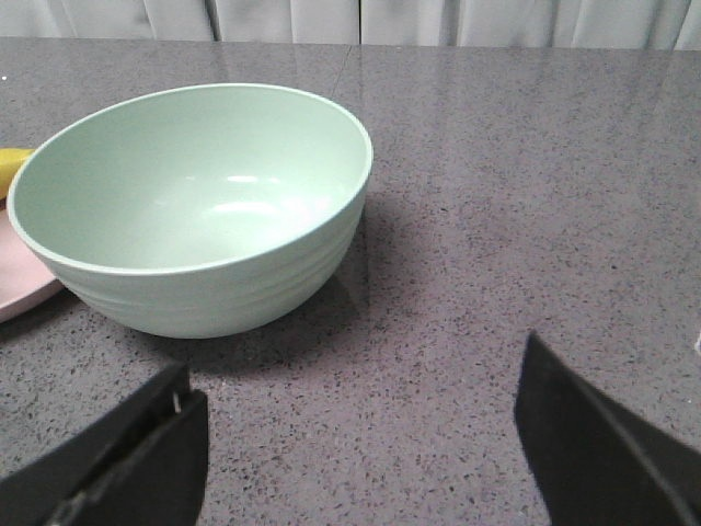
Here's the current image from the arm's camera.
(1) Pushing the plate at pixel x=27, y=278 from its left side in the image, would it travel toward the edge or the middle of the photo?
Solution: the middle
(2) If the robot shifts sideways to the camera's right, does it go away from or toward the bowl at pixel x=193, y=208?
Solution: away from
